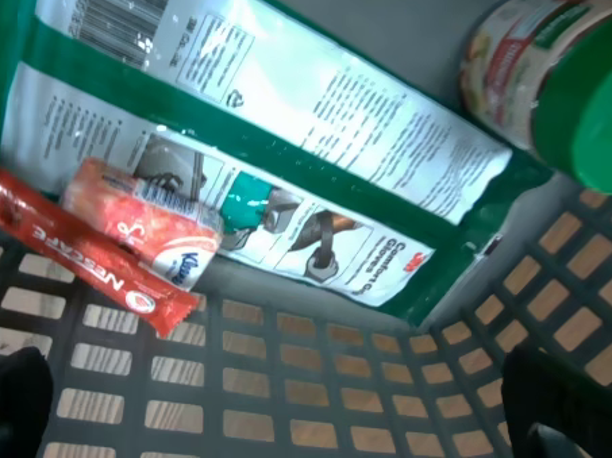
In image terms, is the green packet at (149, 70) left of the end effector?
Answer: yep
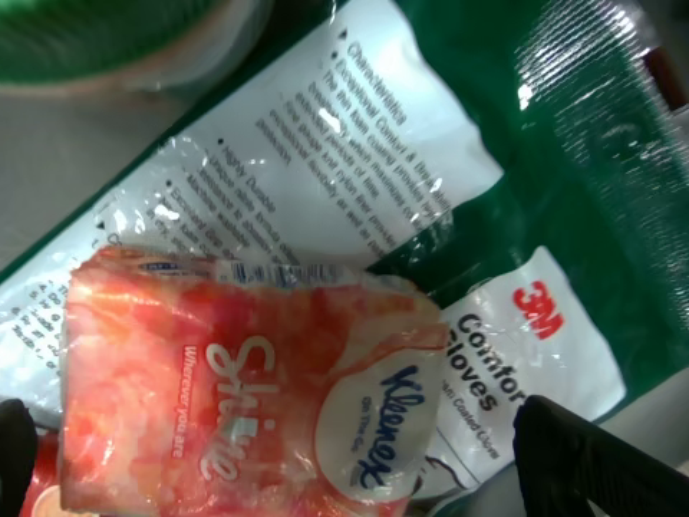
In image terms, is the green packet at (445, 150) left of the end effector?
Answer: nope
